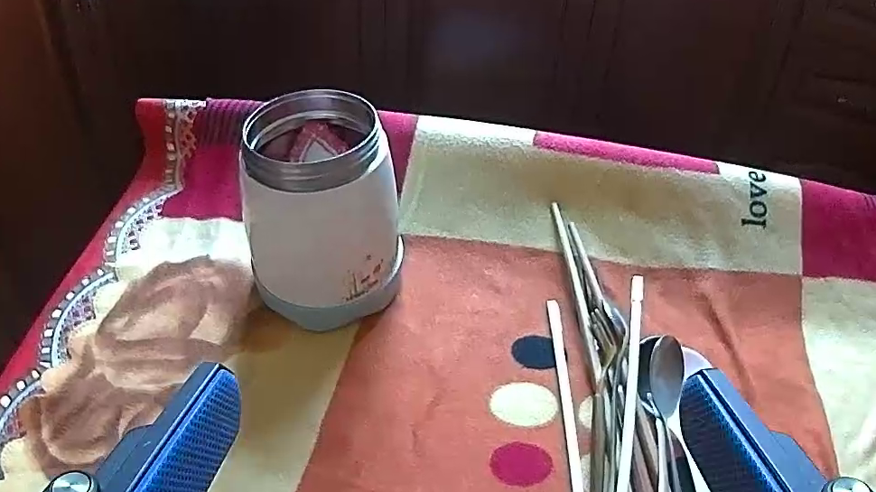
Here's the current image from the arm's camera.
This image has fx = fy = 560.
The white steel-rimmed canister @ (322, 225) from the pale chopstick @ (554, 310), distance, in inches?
6.7 in

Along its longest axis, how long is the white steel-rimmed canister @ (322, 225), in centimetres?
15.1 cm

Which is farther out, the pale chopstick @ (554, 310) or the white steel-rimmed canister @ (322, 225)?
the pale chopstick

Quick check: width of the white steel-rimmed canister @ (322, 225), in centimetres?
9.3 cm

